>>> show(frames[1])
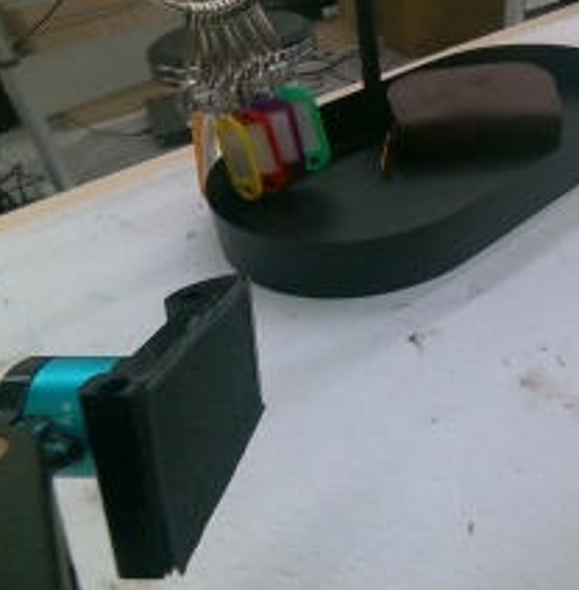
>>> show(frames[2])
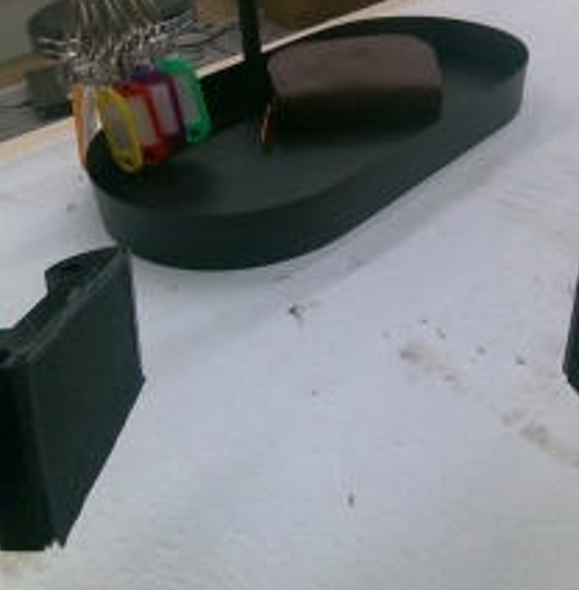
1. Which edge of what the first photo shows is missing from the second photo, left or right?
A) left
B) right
A
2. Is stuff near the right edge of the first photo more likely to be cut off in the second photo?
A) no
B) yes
A
